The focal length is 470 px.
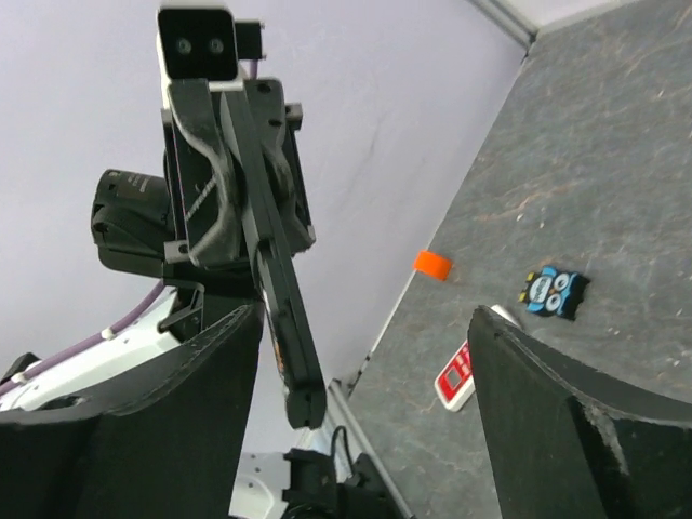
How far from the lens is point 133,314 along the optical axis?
0.40m

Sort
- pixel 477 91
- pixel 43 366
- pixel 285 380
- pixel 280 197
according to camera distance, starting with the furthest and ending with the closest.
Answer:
pixel 477 91 → pixel 43 366 → pixel 280 197 → pixel 285 380

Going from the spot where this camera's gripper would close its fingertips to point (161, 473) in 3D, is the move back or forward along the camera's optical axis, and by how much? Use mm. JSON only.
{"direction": "back", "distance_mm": 69}

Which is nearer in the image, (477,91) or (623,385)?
(623,385)

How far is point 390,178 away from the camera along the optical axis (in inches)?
32.54

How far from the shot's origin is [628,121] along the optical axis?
1.672 ft

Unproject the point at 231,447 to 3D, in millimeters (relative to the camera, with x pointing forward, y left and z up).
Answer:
(119, 29, -47)

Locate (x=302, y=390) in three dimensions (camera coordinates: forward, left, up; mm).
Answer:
(133, 12, -37)

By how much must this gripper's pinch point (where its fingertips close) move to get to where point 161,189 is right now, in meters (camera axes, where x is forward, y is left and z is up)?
(0.181, 0.133, 0.066)

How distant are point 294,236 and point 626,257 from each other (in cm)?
36.7

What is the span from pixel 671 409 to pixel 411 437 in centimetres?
58.4

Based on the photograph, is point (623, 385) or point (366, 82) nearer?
point (623, 385)

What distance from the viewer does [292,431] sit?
881 mm

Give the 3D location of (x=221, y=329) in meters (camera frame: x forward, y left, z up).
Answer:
(0.120, 0.032, -0.018)

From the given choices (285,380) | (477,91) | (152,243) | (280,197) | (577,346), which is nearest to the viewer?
(285,380)

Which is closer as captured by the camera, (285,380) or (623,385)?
(623,385)

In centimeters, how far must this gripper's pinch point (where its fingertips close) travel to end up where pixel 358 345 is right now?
74.4

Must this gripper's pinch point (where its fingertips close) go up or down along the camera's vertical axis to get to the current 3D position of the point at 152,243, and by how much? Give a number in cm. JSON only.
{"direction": "up", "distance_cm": 2.8}

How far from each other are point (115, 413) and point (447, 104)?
2.766ft

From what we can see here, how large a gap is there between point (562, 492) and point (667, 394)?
0.36 metres

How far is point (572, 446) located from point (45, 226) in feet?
2.56

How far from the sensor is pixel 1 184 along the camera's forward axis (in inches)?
26.18

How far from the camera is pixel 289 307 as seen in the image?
146mm

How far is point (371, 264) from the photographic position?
2.790 feet

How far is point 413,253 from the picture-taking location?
2.854ft

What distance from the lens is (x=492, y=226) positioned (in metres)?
0.65

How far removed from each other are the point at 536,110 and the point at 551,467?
695 millimetres
